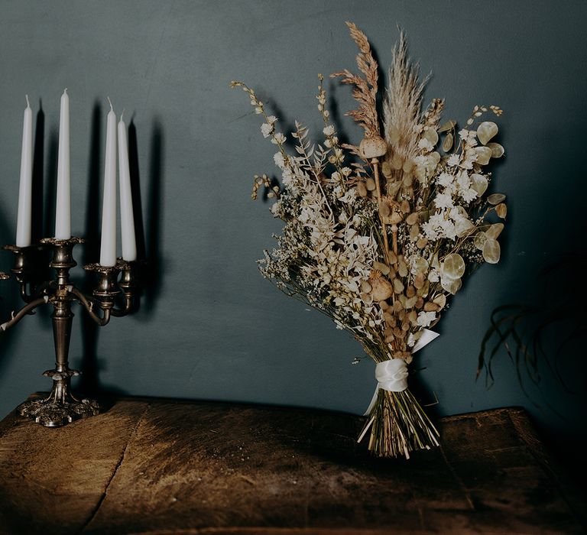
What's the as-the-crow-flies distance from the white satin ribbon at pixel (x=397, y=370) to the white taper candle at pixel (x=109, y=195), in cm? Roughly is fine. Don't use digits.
forty-six centimetres
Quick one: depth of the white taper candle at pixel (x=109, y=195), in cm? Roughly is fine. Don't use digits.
one hundred twenty-seven centimetres
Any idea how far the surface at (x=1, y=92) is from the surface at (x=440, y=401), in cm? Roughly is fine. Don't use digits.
eighty centimetres
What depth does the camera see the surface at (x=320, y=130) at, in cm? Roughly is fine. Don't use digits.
one hundred thirty-three centimetres
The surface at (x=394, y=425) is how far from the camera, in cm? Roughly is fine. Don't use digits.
one hundred twenty-seven centimetres
